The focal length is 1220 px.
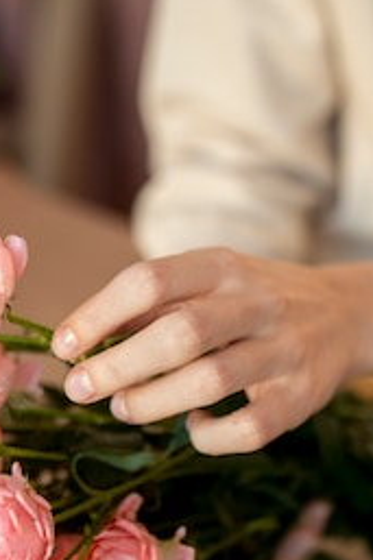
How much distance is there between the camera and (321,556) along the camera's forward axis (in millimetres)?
721

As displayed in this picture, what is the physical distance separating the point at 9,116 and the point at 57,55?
20 cm

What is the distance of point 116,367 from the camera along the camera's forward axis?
1.67ft

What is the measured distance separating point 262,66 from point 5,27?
41.7 inches

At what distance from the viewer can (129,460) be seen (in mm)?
555

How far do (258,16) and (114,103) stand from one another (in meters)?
0.93

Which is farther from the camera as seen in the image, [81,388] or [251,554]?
[251,554]

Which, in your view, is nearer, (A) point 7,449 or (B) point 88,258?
(A) point 7,449

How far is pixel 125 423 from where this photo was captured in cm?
60

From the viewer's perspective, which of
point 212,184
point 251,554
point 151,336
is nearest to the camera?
point 151,336

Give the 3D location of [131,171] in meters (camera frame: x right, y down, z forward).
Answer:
(-0.08, -0.17, 1.90)

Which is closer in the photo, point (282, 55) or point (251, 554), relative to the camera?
point (251, 554)

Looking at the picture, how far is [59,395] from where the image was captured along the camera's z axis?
0.63 meters

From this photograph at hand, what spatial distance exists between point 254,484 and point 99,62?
4.11 feet

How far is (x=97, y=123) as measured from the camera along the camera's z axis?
1868 millimetres

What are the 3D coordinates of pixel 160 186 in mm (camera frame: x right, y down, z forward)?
(-21, -76, 995)

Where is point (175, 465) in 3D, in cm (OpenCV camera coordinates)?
(-1, 9, 60)

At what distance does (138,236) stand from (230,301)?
45 centimetres

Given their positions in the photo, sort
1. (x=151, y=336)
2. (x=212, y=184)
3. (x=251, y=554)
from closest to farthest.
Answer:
(x=151, y=336) → (x=251, y=554) → (x=212, y=184)

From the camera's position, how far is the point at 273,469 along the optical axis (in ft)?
2.16

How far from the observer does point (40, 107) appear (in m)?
1.78

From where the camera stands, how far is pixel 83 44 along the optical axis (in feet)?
5.82

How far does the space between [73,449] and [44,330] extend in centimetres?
8
